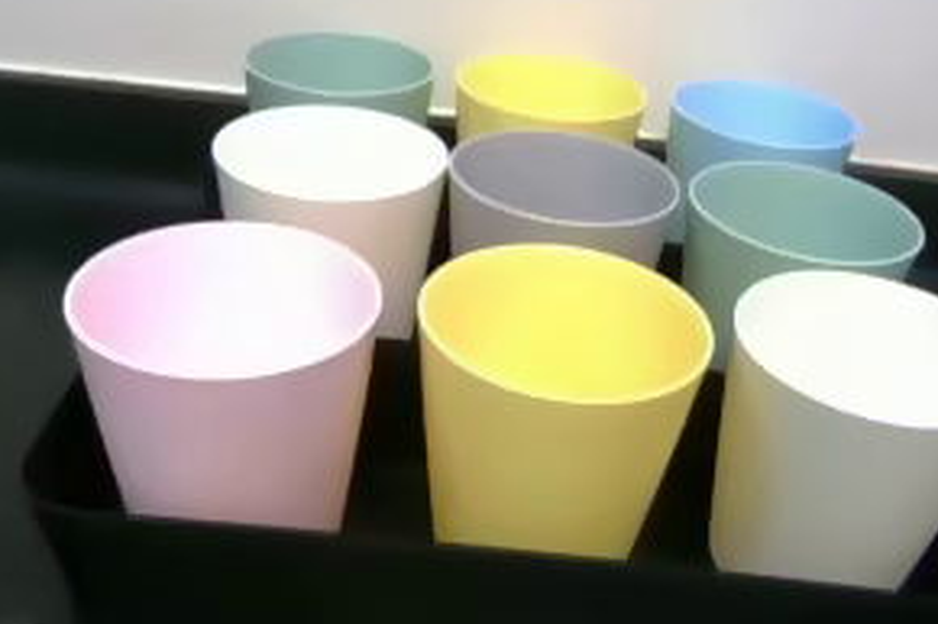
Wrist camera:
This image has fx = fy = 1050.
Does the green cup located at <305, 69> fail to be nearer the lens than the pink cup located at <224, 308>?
yes

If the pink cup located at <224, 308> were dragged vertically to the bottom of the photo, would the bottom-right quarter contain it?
no

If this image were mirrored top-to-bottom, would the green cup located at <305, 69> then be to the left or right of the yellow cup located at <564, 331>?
left

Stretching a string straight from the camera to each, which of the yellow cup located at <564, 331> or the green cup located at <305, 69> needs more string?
the green cup

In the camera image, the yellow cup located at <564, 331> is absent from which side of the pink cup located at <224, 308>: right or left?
left

